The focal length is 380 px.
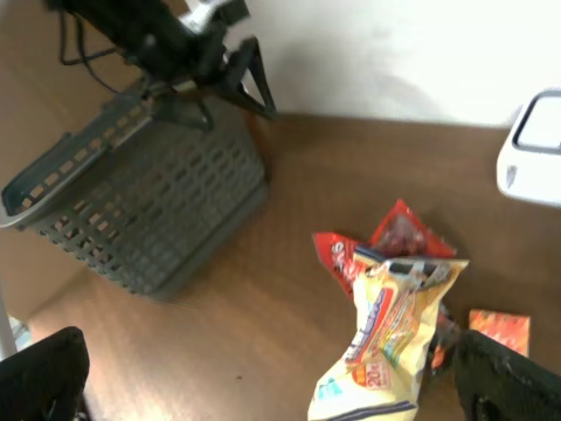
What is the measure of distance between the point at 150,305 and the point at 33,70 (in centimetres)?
48.5

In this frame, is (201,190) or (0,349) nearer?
(0,349)

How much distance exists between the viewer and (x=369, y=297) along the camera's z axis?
0.40m

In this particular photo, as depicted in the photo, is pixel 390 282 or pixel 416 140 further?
pixel 416 140

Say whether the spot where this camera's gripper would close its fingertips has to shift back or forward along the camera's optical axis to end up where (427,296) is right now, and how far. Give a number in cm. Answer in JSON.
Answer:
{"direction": "forward", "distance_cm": 28.4}

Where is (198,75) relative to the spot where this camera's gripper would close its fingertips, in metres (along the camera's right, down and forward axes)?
(-0.070, -0.154, 0.238)

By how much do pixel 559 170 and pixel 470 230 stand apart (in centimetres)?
11.7

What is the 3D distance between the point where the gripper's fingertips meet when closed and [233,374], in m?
0.45

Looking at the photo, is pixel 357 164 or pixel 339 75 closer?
pixel 357 164

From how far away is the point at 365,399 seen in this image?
340 mm

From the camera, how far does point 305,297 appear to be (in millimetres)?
536

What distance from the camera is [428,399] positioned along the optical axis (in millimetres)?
376

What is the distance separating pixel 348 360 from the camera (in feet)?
1.21

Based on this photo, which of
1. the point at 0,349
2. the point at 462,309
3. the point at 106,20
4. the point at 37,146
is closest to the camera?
the point at 106,20

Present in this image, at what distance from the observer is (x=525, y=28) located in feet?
1.60

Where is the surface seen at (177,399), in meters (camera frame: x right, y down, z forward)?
(-0.142, 0.259, 0.513)

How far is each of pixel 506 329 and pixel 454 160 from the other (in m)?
0.31

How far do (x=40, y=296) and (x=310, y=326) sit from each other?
709 millimetres

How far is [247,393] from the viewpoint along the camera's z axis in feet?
1.55

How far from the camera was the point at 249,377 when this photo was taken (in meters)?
0.49

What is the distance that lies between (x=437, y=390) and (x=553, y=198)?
0.882 ft

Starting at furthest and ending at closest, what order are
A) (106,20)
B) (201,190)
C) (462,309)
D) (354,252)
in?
(201,190) → (354,252) → (462,309) → (106,20)

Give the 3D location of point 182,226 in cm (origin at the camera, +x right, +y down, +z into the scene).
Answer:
(-16.9, 2.7, 65.2)

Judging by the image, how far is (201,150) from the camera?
0.63 m

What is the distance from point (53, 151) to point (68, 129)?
105 mm

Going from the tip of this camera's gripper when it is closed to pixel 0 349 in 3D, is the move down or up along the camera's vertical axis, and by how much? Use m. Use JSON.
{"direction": "down", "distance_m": 0.092}

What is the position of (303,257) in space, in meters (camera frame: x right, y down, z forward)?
(0.035, 0.074, 0.596)
